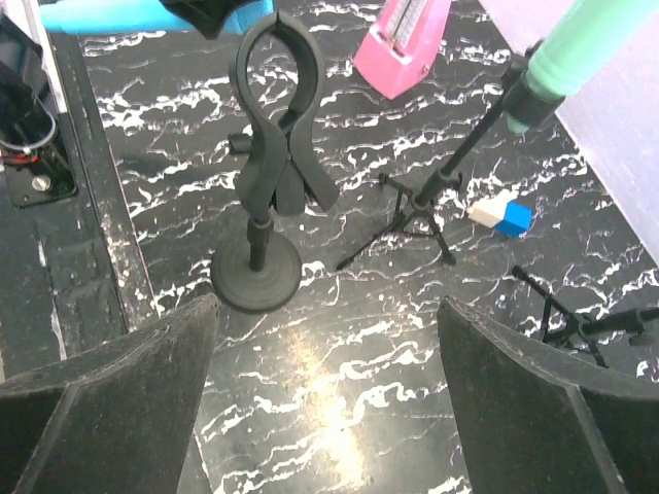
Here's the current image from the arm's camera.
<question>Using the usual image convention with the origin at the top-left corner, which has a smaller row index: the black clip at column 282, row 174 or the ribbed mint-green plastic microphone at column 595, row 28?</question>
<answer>The ribbed mint-green plastic microphone.</answer>
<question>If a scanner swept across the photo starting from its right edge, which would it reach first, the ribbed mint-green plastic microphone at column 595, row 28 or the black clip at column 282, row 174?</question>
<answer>The ribbed mint-green plastic microphone.</answer>
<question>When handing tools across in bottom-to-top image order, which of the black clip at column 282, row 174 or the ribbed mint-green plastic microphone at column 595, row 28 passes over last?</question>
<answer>The ribbed mint-green plastic microphone.</answer>
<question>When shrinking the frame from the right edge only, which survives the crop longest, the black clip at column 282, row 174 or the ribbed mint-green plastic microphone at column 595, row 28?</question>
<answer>The black clip.</answer>
